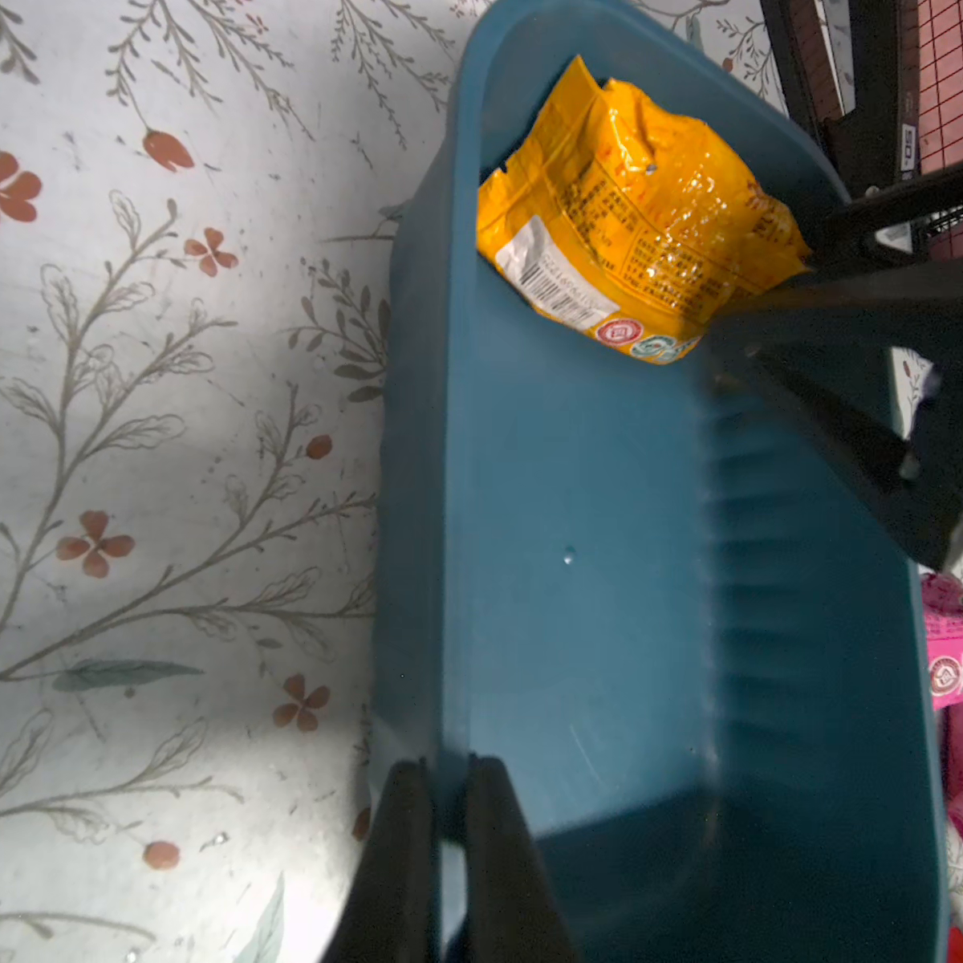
The physical width of the orange-yellow bag comes out to 8.3 centimetres.
From where the picture was taken, the orange-yellow bag is about 15.7 centimetres away.
